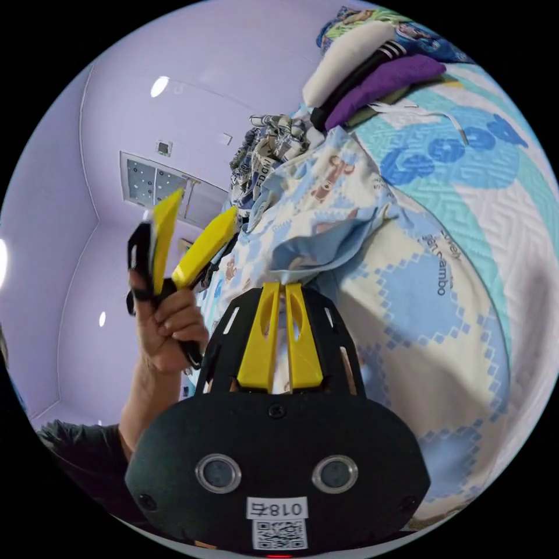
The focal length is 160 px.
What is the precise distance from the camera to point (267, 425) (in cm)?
4.0

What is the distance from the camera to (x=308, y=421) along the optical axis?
1.63 inches

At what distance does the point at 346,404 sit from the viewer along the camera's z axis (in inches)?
1.77

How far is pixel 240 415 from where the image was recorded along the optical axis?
0.140 ft

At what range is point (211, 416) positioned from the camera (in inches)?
1.63

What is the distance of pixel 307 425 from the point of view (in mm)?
40

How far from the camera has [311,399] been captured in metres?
0.048
